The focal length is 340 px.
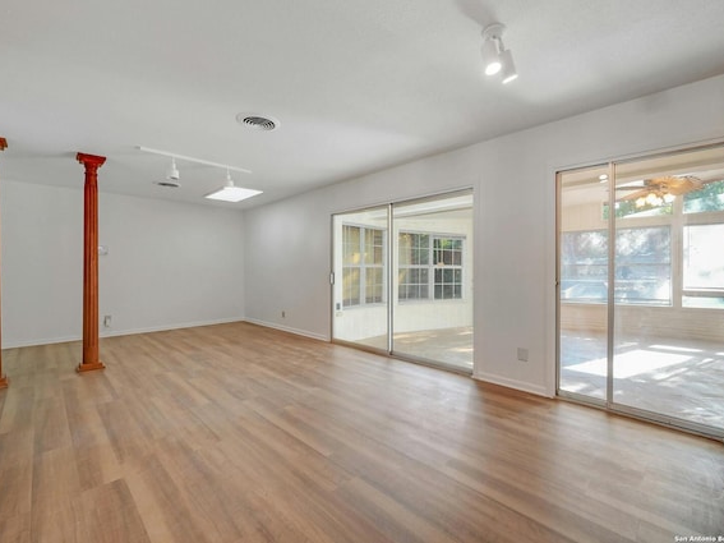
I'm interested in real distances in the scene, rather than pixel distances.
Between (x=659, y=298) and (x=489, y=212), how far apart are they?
64.6 inches

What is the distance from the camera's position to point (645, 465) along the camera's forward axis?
2.01 metres

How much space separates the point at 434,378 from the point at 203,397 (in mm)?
2370

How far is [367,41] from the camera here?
2012mm

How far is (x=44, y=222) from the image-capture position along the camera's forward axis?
5.71m

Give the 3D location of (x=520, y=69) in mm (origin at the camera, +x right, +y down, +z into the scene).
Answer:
(1093, -1388, 2272)

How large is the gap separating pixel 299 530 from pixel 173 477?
0.95 m

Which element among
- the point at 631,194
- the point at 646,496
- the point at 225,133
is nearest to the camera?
the point at 646,496

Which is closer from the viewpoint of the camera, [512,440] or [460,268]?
[512,440]

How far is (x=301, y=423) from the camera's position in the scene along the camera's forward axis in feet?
8.85

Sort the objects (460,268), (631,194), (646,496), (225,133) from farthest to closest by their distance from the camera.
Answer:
(460,268) > (225,133) > (631,194) > (646,496)

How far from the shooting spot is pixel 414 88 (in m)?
2.54

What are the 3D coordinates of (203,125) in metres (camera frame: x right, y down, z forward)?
(-1.50, -1.38, 3.27)

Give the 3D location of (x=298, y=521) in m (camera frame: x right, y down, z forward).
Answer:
(-0.31, 1.22, 1.65)

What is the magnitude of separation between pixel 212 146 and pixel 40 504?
10.7 ft

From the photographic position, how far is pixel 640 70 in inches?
88.2

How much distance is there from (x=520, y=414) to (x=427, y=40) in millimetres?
2836

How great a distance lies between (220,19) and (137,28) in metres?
0.50

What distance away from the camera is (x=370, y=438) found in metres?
2.44

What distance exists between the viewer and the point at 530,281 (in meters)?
3.26

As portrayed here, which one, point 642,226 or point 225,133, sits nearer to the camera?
point 642,226

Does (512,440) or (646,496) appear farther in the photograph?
(512,440)

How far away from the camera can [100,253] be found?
6.21m
